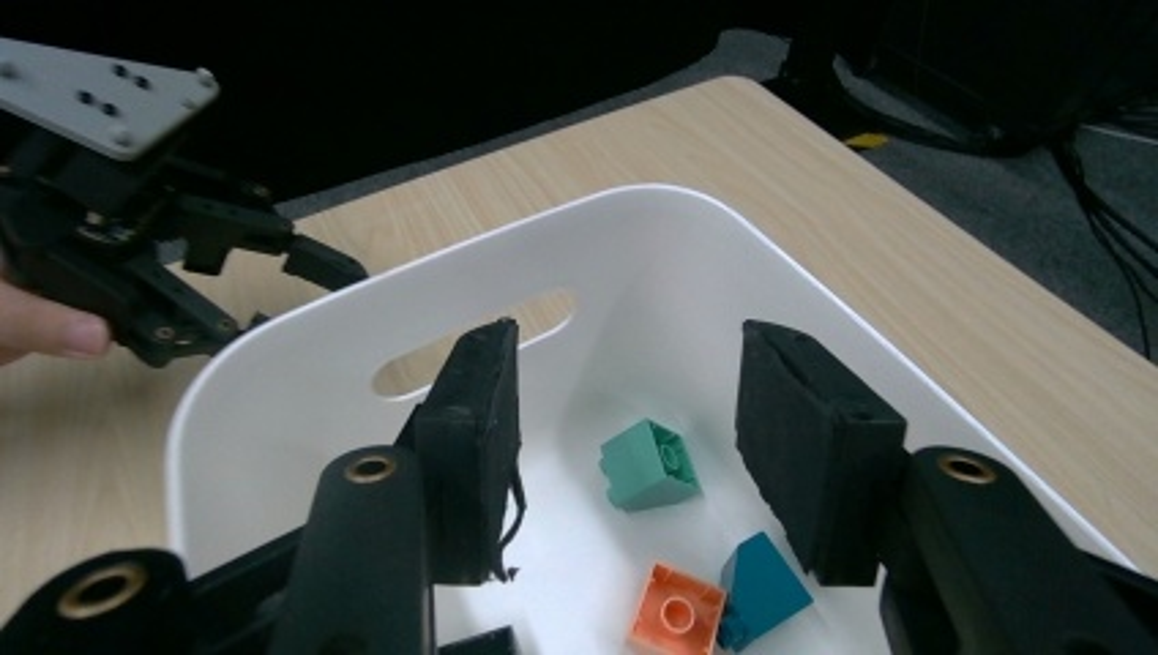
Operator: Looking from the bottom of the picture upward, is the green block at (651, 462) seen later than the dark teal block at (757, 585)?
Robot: Yes.
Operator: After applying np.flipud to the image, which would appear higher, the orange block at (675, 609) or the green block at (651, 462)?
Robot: The orange block.
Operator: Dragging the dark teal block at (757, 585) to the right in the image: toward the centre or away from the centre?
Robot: Away from the centre.
